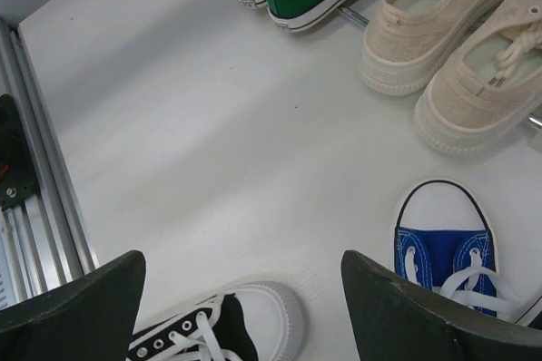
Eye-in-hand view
### Turn the image upside down: which of the beige sneaker at (486, 88) or the blue sneaker at (446, 254) would now appear lower?
the beige sneaker

### Could the gripper sweep through the whole left half of the photo and hit the beige sneaker at (486, 88)?
no

### Picture a shutter sliding up over the image from the bottom. Which gets covered first: the beige sneaker at (486, 88) or the blue sneaker at (446, 254)?
the blue sneaker

